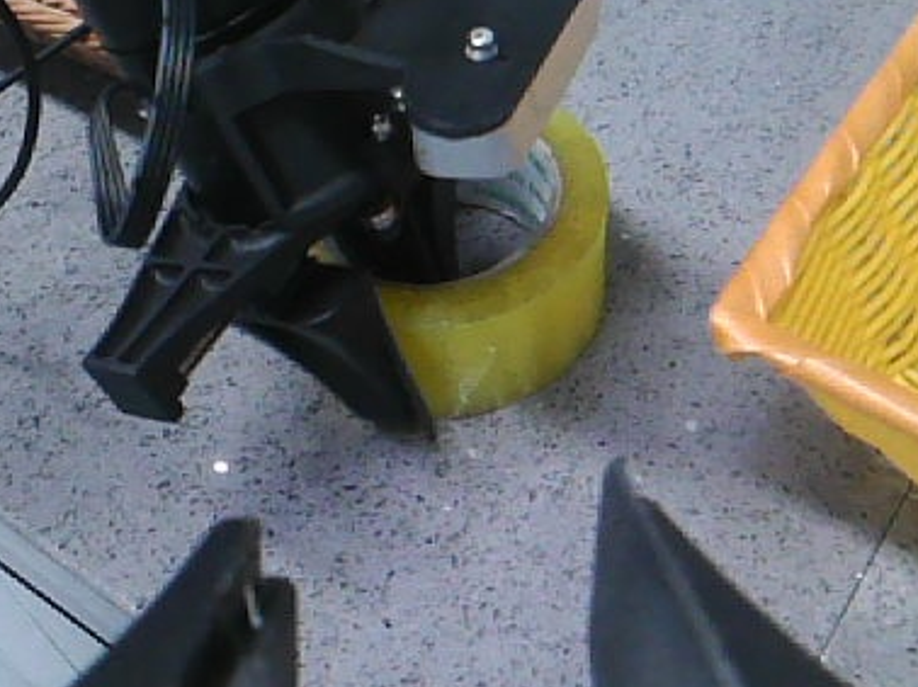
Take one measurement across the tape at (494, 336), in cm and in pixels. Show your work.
Physical size ~ 8.2 cm
Edges: (418, 381), (609, 194)
Size in pixels = sqrt((609 - 418)**2 + (381 - 194)**2) = 267 px
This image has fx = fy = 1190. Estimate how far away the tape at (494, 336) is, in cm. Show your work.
Depth = focal length * physical size / size in pixels = 1190 * 8.2 / 267 = 36.5 cm
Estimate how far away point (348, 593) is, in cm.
34.5
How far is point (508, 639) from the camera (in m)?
0.331
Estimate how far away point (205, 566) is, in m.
0.098
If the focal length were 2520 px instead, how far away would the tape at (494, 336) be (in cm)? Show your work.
Depth = focal length * physical size / size in pixels = 2520 * 8.2 / 267 = 77.4 cm
